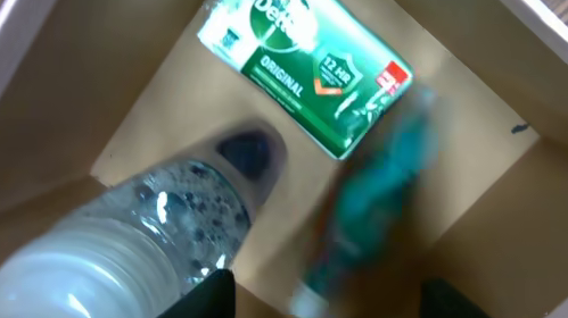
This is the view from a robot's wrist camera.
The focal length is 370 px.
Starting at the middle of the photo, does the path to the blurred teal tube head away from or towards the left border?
away from
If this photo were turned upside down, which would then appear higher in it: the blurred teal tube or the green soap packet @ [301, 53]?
the blurred teal tube
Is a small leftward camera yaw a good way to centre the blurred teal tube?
no
